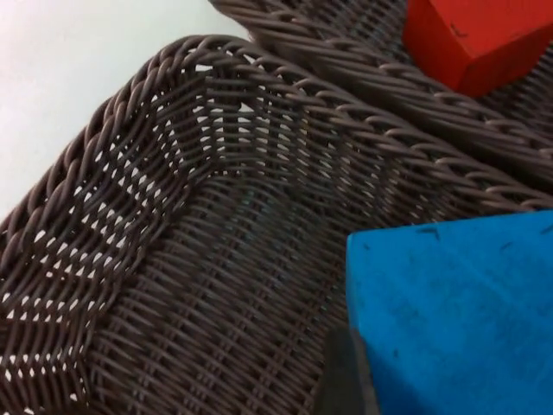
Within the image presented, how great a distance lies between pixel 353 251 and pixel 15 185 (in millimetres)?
229

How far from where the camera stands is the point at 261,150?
0.259m

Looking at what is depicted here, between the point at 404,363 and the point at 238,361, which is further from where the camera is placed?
the point at 238,361

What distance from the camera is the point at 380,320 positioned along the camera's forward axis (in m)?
0.109

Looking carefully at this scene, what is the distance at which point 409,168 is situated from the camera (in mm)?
219

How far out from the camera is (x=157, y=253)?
250mm

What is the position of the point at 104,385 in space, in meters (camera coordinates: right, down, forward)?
(-0.074, 0.071, 0.230)

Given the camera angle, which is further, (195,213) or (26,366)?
(195,213)

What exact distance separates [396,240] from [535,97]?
205mm

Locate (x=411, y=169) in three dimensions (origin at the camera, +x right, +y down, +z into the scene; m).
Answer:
(0.056, -0.022, 0.219)

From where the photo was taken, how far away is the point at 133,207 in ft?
0.795

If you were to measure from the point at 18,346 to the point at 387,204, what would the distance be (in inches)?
6.49

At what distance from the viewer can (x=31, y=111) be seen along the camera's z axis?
300 millimetres

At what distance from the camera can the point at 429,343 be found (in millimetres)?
106

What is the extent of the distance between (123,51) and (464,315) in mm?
271

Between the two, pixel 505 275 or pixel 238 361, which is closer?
pixel 505 275

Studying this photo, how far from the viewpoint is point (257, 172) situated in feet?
0.864
